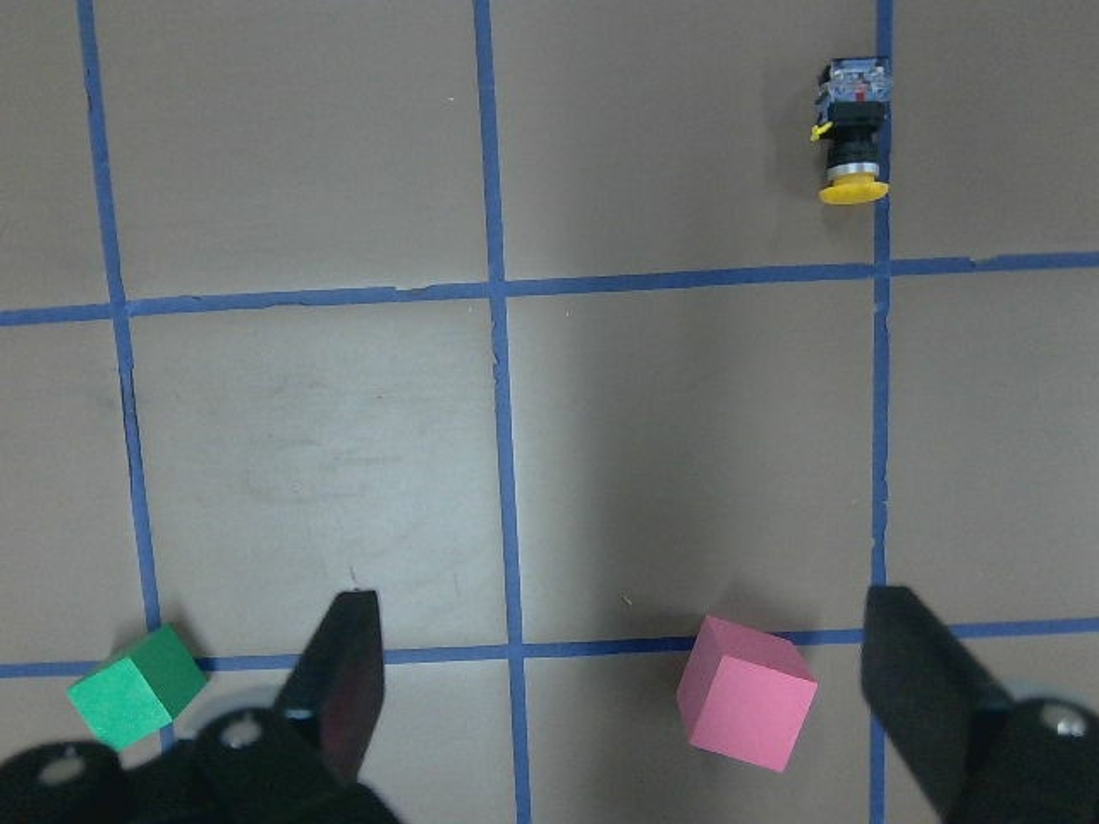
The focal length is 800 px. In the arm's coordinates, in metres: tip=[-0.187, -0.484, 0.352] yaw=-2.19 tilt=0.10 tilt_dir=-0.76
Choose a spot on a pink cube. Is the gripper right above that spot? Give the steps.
Pink cube: at (746, 690)
Going straight down, the gripper lands at: (587, 408)
Gap right in the image ≈ 0.089 m
Gap up in the image ≈ -0.160 m
Image right, in the arm's axes = (cos(yaw), sin(yaw)) = (cos(-2.19), sin(-2.19)) = (-0.580, -0.814)
Image up, in the arm's axes = (-sin(yaw), cos(yaw)) = (0.814, -0.580)
Move = gap right · image right + gap up · image up = 0.089 · (-0.580, -0.814) + (-0.160) · (0.814, -0.580) = (-0.182, 0.020) m
New position = tip + move = (-0.187, -0.484) + (-0.182, 0.020) = (-0.369, -0.464) m
Length of the move = √((-0.182)² + 0.020²) = 0.183 m
Lined up (within 0.02 m)? 0.183 ≥ 0.02, so no
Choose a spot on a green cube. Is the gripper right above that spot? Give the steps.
Green cube: at (139, 690)
Going straight down, the gripper lands at: (587, 408)
Gap right in the image ≈ -0.276 m
Gap up in the image ≈ -0.166 m
Image right, in the arm's axes = (cos(yaw), sin(yaw)) = (cos(-2.19), sin(-2.19)) = (-0.580, -0.814)
Image up, in the arm's axes = (-sin(yaw), cos(yaw)) = (0.814, -0.580)
Move = gap right · image right + gap up · image up = -0.276 · (-0.580, -0.814) + (-0.166) · (0.814, -0.580) = (0.025, 0.321) m
New position = tip + move = (-0.187, -0.484) + (0.025, 0.321) = (-0.162, -0.163) m
Length of the move = √(0.025² + 0.321²) = 0.322 m
Lined up (within 0.02 m)? 0.322 ≥ 0.02, so no
